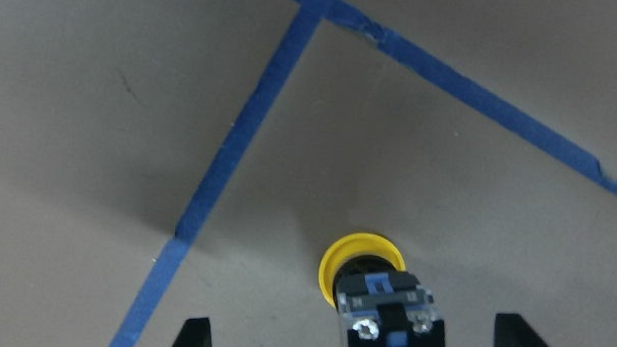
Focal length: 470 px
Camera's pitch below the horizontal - 78 deg
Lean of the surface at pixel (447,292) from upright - 90 deg
